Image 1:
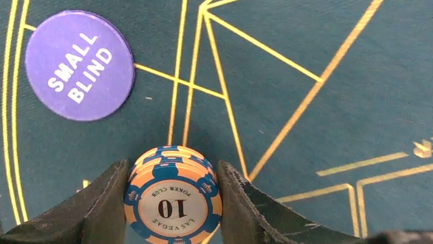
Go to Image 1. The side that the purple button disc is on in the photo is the left.
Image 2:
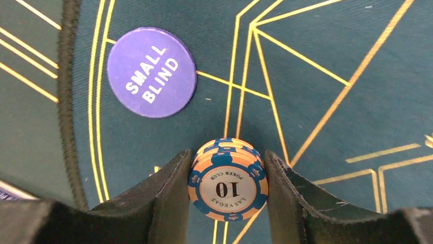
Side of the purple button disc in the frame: left.
